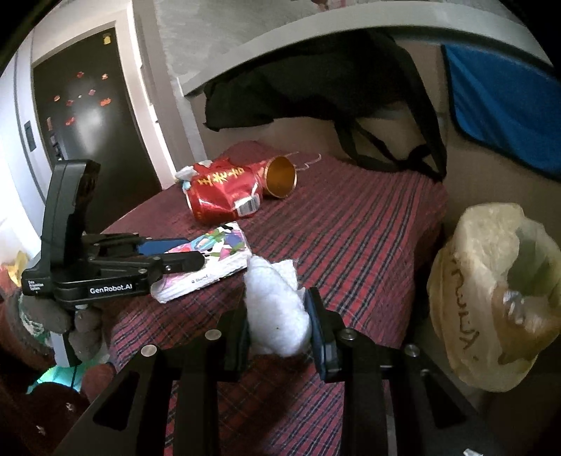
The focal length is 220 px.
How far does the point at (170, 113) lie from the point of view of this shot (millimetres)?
Approximately 738 millimeters.
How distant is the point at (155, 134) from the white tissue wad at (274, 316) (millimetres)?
Approximately 2323 millimeters.
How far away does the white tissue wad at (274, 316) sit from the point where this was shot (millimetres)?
Approximately 87 millimeters.
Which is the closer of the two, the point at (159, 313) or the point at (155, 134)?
The point at (159, 313).
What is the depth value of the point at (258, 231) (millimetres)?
Approximately 288 millimeters.
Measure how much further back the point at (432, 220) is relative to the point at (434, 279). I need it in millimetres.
Approximately 62 millimeters.
